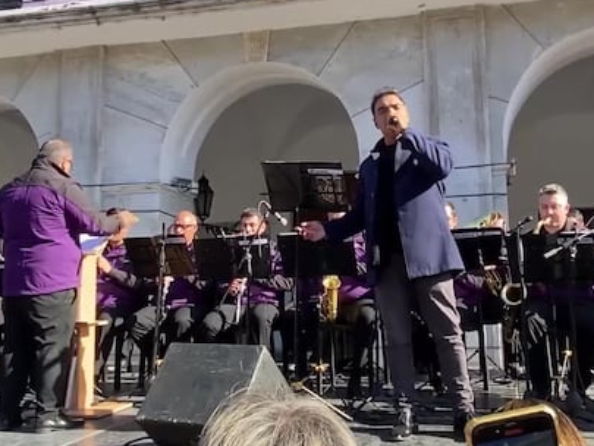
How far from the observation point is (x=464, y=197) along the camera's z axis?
9.84 meters

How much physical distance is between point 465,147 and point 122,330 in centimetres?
477

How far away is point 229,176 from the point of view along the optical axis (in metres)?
14.8

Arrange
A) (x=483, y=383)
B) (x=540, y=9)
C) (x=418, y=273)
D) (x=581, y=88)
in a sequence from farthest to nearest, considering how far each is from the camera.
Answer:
(x=581, y=88) → (x=540, y=9) → (x=483, y=383) → (x=418, y=273)

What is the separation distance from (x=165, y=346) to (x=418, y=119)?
4464 mm

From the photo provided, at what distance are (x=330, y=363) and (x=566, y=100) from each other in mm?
8711

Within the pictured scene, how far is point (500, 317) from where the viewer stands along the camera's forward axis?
6.71m

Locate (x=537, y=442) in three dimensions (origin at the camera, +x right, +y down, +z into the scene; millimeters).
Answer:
(504, 459, 1732)

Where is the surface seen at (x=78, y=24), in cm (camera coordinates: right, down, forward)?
(-284, -258, 1079)

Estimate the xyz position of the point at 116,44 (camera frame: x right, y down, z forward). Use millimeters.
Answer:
(-2509, -2484, 11559)

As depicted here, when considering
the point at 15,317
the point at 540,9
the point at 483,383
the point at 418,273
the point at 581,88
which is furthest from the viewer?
the point at 581,88

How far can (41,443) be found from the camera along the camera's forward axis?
480cm

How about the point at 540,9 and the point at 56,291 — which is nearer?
the point at 56,291

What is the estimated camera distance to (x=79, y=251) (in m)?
5.69

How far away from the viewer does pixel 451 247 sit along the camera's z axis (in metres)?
4.72

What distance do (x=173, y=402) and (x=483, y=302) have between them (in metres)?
3.44

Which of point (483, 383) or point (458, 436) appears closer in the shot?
point (458, 436)

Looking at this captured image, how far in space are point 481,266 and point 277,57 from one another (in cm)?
608

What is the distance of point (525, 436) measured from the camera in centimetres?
175

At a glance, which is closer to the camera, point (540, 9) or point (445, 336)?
point (445, 336)

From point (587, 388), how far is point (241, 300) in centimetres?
294

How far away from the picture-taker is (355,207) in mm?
5235

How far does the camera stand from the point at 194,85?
37.2 feet
